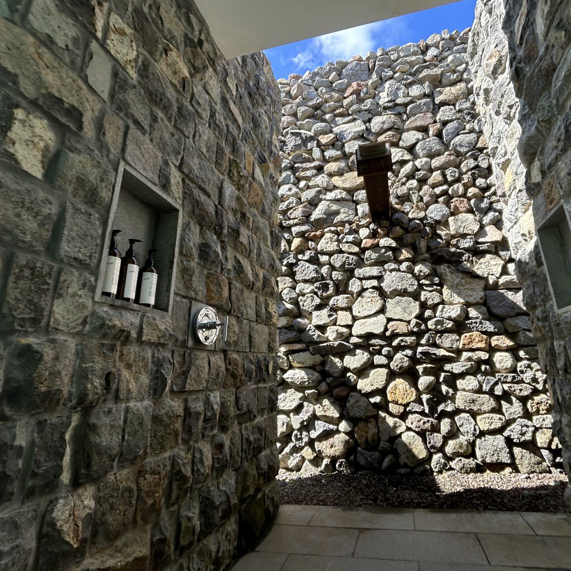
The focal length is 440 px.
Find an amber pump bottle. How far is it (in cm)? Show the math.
Pixel: (111, 267)
Opposite edges: (108, 296), (115, 228)
Size in the image = √((115 − 108)² + (296 − 228)²) = 68 px
Physical size ≈ 19.8 cm
Depth = focal length × physical size / size in the image = 440 × 19.8 / 68 = 128.1 cm
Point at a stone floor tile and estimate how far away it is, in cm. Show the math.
Pixel: (419, 545)
Opposite edges: (357, 542), (483, 552)
Size in the image = √((483 − 357)² + (552 − 542)²) = 126 px
Physical size ≈ 54.5 cm
Depth = focal length × physical size / size in the image = 440 × 54.5 / 126 = 190.3 cm
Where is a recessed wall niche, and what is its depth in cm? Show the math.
Pixel: (147, 227)
Opposite edges: (134, 170), (153, 309)
Size in the image = √((153 − 134)² + (309 − 170)²) = 140 px
Physical size ≈ 48.4 cm
Depth = focal length × physical size / size in the image = 440 × 48.4 / 140 = 152.1 cm
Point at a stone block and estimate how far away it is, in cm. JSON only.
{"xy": [36, 74], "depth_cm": 108.7}
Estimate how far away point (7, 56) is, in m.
1.03
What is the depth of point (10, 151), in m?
1.02
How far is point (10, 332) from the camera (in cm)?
99.9
